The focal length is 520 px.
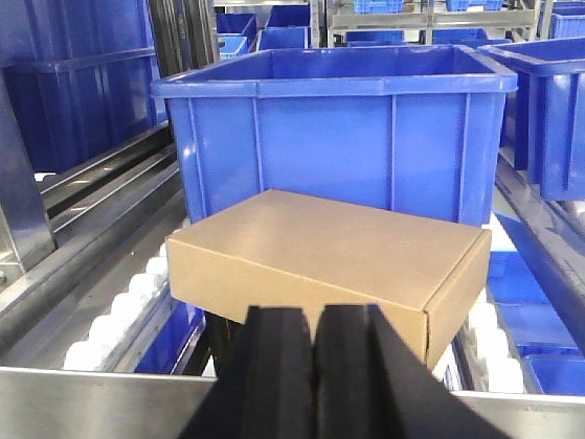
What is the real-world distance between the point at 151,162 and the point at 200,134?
289 mm

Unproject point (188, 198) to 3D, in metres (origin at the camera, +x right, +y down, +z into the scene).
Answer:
(-0.112, -0.023, 0.563)

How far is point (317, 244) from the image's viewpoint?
41.3 cm

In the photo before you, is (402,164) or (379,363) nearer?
(379,363)

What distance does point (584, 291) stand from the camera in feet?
1.304

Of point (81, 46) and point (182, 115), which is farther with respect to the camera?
point (81, 46)

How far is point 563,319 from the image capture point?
0.444m

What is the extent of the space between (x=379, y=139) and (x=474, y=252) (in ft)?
0.476

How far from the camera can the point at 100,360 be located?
0.394 meters

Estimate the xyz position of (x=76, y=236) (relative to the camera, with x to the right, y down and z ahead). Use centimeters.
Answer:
(-21.9, 1.7, 53.9)

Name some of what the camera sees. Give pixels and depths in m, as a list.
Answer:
- cardboard box (322,264): 0.382 m
- large blue bin (334,132): 0.492 m

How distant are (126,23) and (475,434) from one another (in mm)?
989

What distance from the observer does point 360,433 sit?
0.078 metres

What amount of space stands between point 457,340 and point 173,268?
0.238 meters

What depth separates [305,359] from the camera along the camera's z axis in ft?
0.310

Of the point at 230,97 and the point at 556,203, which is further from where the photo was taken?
the point at 556,203

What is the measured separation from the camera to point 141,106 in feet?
3.261

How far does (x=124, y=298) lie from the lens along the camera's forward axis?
18.18 inches
